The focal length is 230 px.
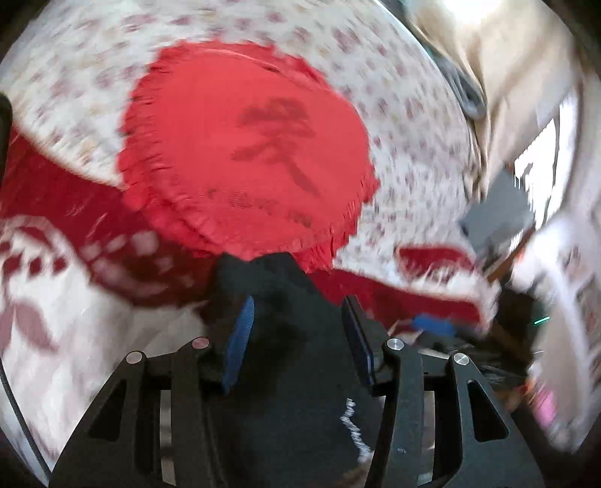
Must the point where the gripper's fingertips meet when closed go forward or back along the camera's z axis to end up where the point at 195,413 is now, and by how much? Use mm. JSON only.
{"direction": "back", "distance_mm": 85}

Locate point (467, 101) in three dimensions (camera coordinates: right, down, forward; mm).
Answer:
(620, -525, 545)

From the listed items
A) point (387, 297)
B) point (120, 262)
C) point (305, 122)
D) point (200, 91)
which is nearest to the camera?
point (120, 262)

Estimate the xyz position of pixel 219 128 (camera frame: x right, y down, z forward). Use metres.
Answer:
(-0.083, -0.123, 0.212)

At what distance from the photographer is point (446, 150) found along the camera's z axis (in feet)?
1.932

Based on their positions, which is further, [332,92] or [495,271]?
[495,271]

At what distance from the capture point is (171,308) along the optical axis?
0.162m

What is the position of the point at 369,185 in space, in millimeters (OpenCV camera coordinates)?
(132, -110, 403)

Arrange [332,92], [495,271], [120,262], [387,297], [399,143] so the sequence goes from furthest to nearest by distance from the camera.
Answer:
[495,271]
[399,143]
[387,297]
[332,92]
[120,262]

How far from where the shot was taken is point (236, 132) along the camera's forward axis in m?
0.221

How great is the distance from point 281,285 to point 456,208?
889 millimetres

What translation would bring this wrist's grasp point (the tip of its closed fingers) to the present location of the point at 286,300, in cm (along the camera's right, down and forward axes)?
(-0.9, 1.1, 5.8)

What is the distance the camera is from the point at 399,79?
15.93 inches

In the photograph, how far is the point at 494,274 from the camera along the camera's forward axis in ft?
2.740

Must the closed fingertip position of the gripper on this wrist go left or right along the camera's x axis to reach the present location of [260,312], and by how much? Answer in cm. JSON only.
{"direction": "left", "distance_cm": 2.8}

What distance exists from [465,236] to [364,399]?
3.656 feet

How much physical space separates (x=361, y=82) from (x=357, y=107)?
6.0 cm

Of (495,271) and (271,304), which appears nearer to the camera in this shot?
(271,304)

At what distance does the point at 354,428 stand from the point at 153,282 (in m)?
0.205

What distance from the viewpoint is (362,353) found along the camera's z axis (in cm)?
8.0

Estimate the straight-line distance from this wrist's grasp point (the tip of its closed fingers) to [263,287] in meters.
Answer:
0.063

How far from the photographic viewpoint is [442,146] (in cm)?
57.1

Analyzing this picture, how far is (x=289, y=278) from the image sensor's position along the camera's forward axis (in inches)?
8.57

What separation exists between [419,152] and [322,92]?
41.5 centimetres

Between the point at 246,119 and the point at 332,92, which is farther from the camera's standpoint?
the point at 332,92

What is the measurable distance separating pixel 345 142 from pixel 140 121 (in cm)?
28.3

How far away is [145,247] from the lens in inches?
6.88
